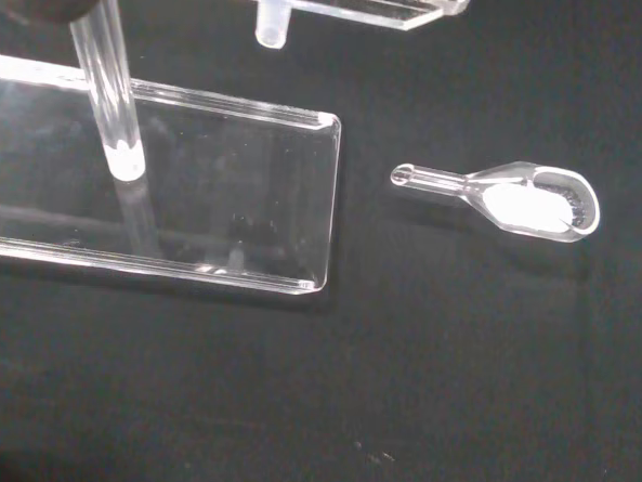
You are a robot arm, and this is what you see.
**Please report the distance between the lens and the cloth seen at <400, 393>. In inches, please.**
Close to 11.9 in.

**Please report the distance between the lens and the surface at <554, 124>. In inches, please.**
Close to 14.5 in.

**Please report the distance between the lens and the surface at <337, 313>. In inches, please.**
Close to 12.2 in.

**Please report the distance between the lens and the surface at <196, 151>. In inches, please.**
Close to 12.8 in.

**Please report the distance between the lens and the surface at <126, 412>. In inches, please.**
Close to 11.0 in.

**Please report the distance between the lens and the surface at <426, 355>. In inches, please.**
Close to 12.2 in.

